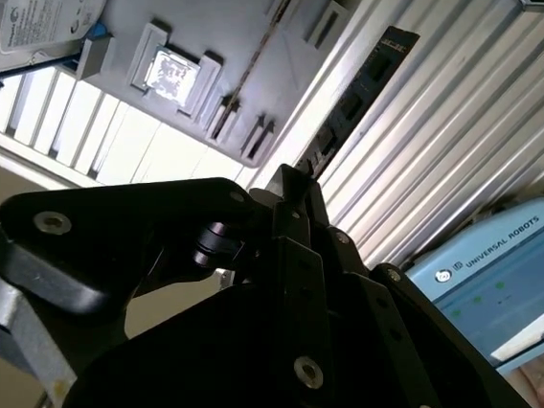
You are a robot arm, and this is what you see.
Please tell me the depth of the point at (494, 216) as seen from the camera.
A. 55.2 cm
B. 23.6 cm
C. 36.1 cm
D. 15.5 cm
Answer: C
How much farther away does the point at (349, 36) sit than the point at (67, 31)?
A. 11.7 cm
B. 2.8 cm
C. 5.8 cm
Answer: C
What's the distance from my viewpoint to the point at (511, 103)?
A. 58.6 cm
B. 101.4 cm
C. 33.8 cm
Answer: C
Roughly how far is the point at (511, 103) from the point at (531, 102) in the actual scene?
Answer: 1.6 cm
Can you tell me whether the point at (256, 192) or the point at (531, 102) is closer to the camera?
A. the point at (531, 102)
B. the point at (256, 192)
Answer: B
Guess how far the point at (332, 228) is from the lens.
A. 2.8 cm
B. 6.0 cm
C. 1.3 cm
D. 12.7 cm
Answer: D
